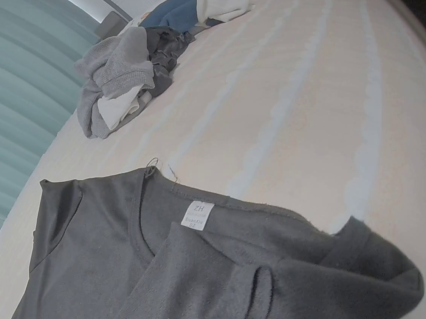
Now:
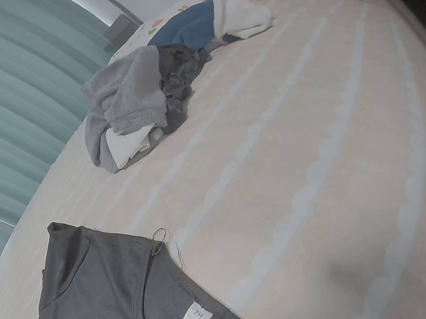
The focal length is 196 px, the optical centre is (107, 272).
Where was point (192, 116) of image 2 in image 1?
[177, 80]
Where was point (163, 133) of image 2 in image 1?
[152, 96]
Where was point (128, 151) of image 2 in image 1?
[119, 113]
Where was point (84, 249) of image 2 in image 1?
[77, 200]
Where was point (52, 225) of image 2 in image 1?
[45, 181]
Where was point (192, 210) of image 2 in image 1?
[181, 139]
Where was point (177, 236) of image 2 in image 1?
[170, 160]
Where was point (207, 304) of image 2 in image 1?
[206, 198]
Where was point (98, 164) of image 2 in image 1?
[89, 135]
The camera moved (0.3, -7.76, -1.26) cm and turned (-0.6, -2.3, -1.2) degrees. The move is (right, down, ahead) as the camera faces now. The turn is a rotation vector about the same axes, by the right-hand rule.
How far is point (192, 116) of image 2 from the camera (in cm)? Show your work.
Match in image 1: (177, 80)
Lens distortion: too large to triangulate
Estimated depth ~ 22.5 cm
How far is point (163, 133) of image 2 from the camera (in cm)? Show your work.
Match in image 1: (152, 96)
Lens distortion: too large to triangulate
Estimated depth ~ 26.2 cm
